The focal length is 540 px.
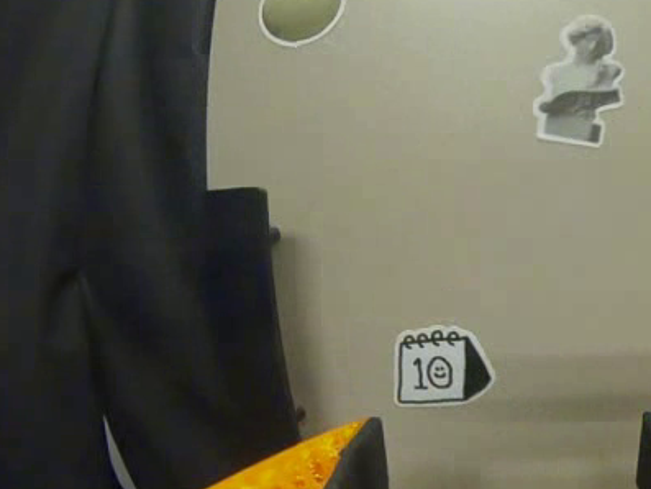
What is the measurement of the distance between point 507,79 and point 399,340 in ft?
0.452

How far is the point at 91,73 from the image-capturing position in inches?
44.00

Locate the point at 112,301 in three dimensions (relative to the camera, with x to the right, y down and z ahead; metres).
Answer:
(-0.443, 0.130, 1.006)

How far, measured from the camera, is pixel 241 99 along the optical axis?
0.257 metres

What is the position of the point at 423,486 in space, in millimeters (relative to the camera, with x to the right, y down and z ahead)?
(38, 135, 231)

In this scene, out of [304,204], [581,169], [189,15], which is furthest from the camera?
[189,15]

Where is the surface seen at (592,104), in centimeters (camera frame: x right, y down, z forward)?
(10.8, -6.7, 18.9)

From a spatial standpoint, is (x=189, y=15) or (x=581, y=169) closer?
(x=581, y=169)

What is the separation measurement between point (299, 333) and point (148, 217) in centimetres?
78.6

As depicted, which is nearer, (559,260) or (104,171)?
(559,260)

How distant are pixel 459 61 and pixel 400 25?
36mm

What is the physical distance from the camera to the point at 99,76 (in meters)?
1.103

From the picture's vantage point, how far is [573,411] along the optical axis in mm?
201

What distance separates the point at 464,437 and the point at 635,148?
0.165 m

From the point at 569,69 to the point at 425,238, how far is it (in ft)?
0.341

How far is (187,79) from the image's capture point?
915mm

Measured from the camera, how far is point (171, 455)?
947 millimetres

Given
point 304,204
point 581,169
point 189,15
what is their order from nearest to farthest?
point 581,169
point 304,204
point 189,15

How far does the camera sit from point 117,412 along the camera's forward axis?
98.4 cm

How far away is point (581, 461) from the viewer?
0.201 meters

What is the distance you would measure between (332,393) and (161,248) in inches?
29.77

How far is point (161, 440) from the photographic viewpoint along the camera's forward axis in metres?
0.951

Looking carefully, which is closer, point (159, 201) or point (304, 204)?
point (304, 204)
